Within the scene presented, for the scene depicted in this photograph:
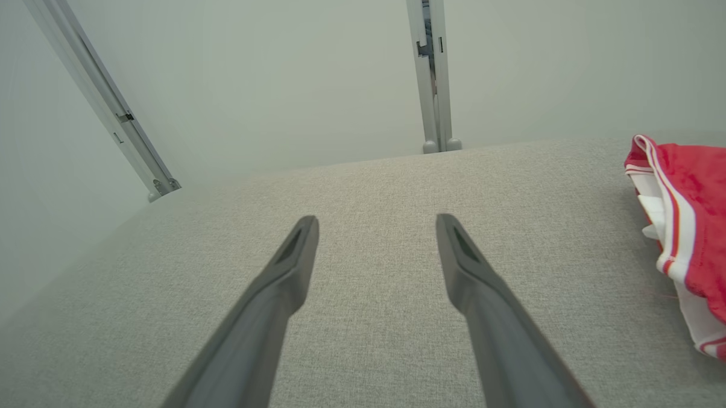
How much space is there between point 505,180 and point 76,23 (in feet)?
4.096

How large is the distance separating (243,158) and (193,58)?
0.338m

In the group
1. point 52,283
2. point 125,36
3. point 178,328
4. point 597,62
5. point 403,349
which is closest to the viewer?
point 403,349

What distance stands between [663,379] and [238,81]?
1.016 meters

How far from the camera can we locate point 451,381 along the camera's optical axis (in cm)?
20.9

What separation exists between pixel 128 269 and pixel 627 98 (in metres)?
1.048

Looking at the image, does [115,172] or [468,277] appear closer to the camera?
[468,277]

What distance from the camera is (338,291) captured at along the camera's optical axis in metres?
0.290

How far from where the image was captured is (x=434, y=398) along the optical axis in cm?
20.4

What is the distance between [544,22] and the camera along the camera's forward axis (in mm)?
634

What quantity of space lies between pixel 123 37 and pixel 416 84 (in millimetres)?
873

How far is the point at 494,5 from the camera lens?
64.3cm

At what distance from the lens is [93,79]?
0.886 meters

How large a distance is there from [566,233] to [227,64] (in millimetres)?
928

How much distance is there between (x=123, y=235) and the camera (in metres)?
0.532

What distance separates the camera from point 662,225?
20.8 cm

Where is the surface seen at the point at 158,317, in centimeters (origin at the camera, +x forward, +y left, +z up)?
(32.7, 22.7, -12.7)

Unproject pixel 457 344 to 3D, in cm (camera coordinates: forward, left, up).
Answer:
(22.6, -7.2, -10.7)

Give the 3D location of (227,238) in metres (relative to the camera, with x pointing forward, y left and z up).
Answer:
(0.417, 0.191, -0.048)

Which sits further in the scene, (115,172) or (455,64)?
(115,172)

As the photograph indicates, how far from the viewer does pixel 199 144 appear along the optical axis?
104.7 cm

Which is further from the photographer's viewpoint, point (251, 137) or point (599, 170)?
point (251, 137)

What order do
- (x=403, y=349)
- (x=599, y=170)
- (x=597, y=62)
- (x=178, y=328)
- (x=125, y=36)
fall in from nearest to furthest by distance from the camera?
1. (x=403, y=349)
2. (x=178, y=328)
3. (x=599, y=170)
4. (x=597, y=62)
5. (x=125, y=36)
